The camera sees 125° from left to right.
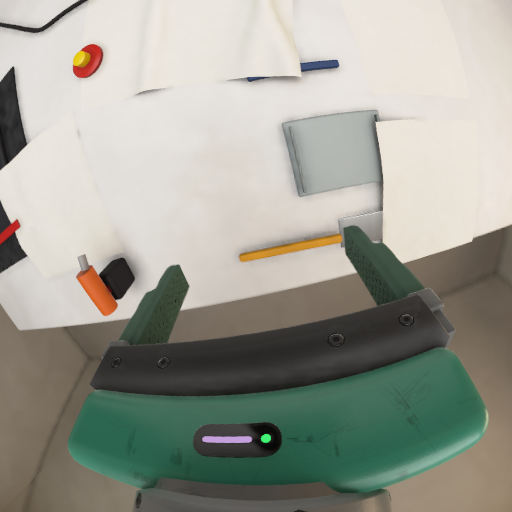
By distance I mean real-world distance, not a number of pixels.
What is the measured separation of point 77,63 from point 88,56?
0.022 meters

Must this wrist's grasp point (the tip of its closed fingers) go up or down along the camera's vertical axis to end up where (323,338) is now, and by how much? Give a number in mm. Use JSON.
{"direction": "down", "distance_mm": 20}

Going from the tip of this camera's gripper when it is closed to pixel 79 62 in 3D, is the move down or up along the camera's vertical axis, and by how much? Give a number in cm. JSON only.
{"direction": "up", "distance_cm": 31.6}

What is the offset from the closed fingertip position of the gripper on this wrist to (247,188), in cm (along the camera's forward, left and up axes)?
(20.2, 1.7, 10.7)

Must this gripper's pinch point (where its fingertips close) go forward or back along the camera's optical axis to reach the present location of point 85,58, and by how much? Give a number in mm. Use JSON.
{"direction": "forward", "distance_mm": 56}

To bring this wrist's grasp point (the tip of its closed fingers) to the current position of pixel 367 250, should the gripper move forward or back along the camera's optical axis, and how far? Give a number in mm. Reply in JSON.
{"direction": "back", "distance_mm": 42}

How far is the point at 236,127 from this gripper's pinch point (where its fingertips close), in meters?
0.250

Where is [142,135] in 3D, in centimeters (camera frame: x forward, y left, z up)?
(30.8, 18.1, 19.2)

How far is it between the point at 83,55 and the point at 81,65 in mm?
19

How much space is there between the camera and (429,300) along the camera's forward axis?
68 millimetres

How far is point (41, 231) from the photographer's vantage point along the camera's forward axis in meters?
0.359

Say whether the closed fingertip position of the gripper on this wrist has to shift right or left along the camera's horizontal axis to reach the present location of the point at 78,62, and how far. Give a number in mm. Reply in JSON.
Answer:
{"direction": "left", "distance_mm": 292}

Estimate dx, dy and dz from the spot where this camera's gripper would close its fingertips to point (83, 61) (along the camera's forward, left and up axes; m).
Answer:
(0.057, 0.285, 0.319)

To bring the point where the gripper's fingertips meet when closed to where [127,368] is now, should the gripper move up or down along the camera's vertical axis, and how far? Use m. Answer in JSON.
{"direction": "down", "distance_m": 0.035}

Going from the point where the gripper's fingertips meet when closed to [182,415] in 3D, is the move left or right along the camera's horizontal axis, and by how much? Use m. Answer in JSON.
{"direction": "left", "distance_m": 0.021}

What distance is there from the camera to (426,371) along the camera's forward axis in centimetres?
3.8

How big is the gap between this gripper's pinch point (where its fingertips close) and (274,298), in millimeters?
1265

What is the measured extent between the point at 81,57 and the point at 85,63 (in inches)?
0.61

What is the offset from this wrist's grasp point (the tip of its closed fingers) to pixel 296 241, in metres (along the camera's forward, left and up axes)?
(0.245, -0.066, 0.027)

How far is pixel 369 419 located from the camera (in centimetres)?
3.4
